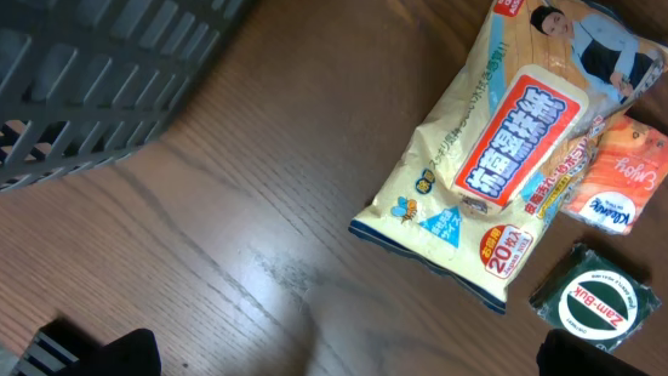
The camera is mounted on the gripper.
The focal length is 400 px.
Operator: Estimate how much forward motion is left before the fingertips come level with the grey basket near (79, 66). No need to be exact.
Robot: ~0.11 m
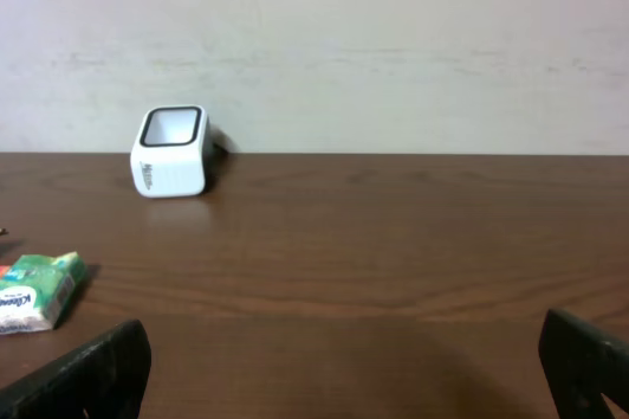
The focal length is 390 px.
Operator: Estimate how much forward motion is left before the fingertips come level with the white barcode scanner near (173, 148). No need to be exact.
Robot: ~0.39 m
